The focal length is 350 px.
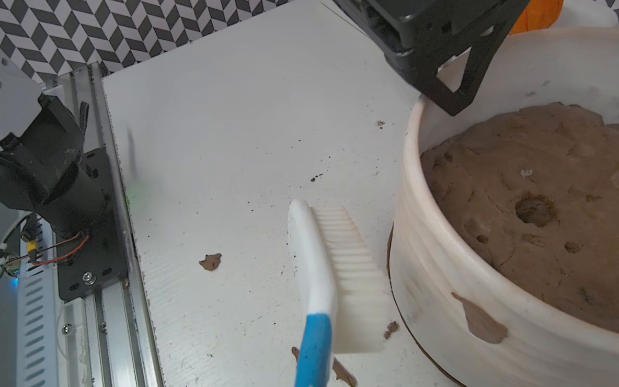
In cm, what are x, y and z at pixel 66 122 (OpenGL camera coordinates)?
(-22.8, 6.2, -31.2)

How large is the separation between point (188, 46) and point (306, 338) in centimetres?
56.8

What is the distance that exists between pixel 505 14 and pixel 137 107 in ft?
1.51

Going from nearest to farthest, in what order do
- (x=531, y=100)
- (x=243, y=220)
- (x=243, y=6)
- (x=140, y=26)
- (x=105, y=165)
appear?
(x=531, y=100)
(x=243, y=220)
(x=105, y=165)
(x=140, y=26)
(x=243, y=6)

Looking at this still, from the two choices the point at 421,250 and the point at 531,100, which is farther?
the point at 531,100

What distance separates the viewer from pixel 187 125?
0.46 metres

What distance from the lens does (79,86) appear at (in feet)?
1.71

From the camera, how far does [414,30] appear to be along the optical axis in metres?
0.15

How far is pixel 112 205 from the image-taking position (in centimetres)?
38.2

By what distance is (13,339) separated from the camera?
0.31 meters

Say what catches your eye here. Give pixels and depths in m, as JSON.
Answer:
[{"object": "brush", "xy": [327, 266], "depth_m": 0.120}, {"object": "pot", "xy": [560, 369], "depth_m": 0.168}]

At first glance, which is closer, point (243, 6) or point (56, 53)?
point (56, 53)

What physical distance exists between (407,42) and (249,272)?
248 millimetres

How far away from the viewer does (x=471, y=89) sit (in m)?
0.22

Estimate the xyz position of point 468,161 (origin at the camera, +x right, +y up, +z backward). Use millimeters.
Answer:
(109, 20, -257)

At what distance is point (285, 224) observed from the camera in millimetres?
370

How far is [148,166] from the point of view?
0.43 metres

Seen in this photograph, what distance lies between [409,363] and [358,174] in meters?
0.19
